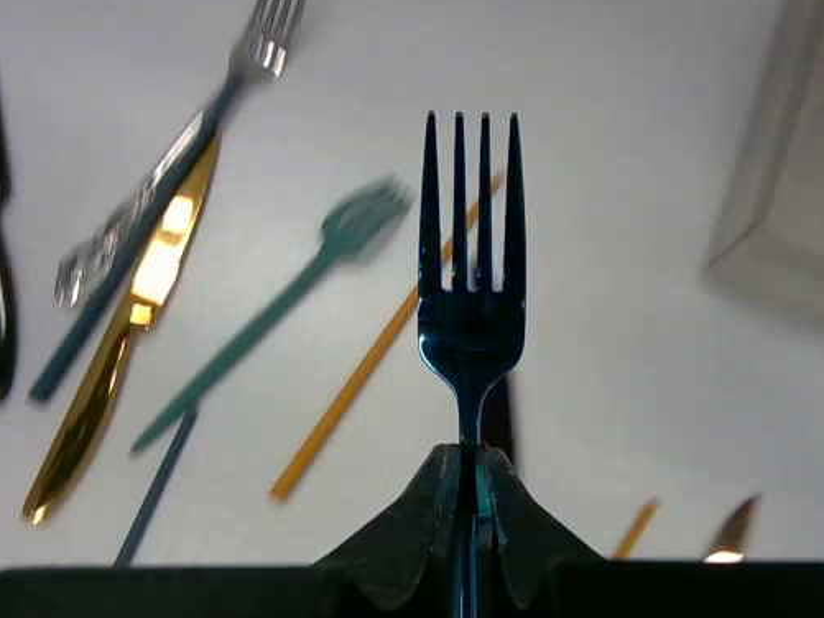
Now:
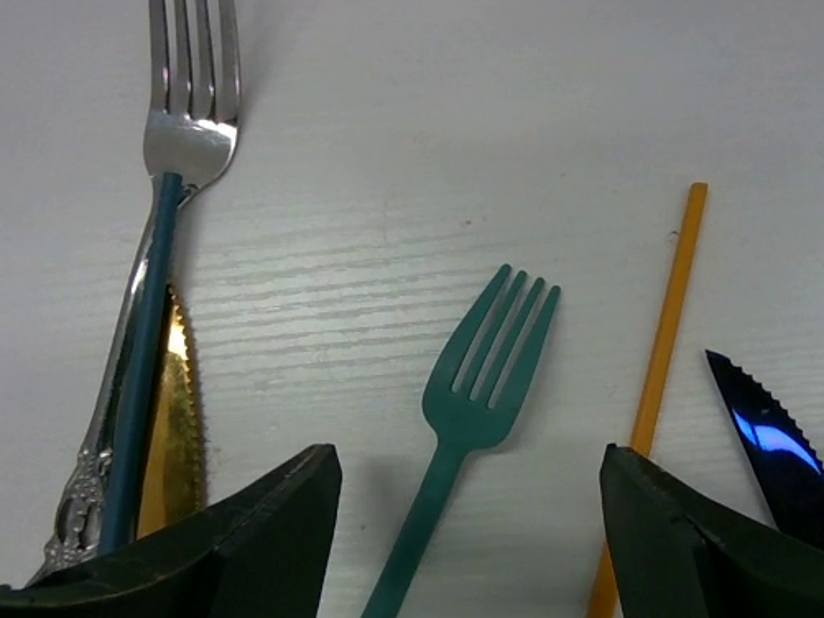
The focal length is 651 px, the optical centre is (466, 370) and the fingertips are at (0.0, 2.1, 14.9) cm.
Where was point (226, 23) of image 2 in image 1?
out of view
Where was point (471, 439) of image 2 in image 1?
[341, 247]
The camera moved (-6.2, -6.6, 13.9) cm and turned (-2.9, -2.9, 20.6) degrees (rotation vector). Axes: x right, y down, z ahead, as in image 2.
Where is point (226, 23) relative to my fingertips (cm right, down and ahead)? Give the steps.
Match in image 1: out of view, so can't triangulate
Depth ≈ 17.5 cm
Right of the camera ≈ -6.5 cm
Down from the camera ≈ -9.5 cm
From the fingertips = (right, down, depth) - fingertips = (-6.5, -9.5, 17.5) - (0.0, 2.1, 14.9) = (-6.5, -11.6, 2.6) cm
If I closed now, would that point be between the fingertips? no
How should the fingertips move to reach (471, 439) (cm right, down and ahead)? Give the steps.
Match in image 1: (341, 247)
Lens distortion: small
Corrected for the turn = (341, 247) rotated by (2.9, 2.9, -20.6) degrees = (332, 261)
Disparity in y = 261 - 439 = -178 px
Pixels from centre = 261 - 370 = -109 px
Depth = (focal length × move down - pixels from centre × move ahead) / disparity = (651 × (-6.6) - (-109) × 13.9) / (-178) = (-4296.6 - (-1515.1)) / (-178) = -2781.5 / (-178) = 15.6 cm
Right of the camera = (x - centre x) × depth / focal length = (471 - 466) × 15.6 / 651 = 0.1 cm
Down from the camera = (y - centre y) × depth / focal length = (439 - 370) × 15.6 / 651 = 1.7 cm
From the fingertips = (right, down, depth) - fingertips = (0.1, 1.7, 15.6) - (0.0, 2.1, 14.9) = (0.1, -0.4, 0.7) cm
If I closed now, would that point be between the fingertips? maybe
